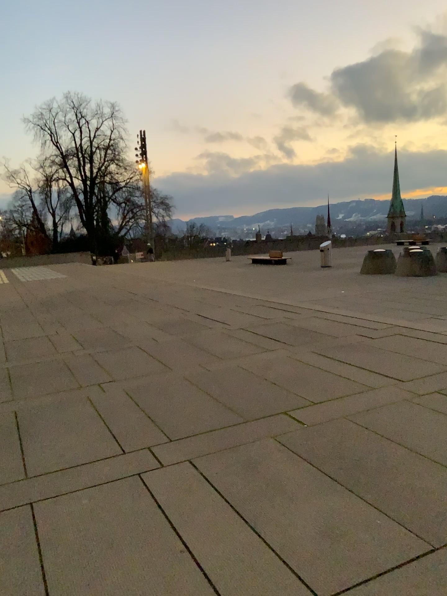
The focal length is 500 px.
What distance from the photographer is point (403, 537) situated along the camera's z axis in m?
2.71

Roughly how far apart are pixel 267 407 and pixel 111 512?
1.99 metres

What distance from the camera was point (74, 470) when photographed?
3.72 m

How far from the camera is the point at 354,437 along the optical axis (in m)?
3.96

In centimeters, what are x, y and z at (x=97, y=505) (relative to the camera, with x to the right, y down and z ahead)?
(-81, 139, 322)

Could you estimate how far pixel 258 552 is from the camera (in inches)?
105

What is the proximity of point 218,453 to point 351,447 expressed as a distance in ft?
3.36

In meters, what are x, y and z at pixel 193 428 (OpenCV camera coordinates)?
(-0.26, 1.21, 4.37)

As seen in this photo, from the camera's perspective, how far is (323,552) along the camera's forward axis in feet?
8.65

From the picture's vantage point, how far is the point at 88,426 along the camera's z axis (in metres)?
4.54

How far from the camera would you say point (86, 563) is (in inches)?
105

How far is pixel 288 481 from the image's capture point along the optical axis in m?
3.36

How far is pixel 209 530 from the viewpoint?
288 centimetres

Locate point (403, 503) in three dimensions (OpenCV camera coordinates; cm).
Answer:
(110, 129, 303)
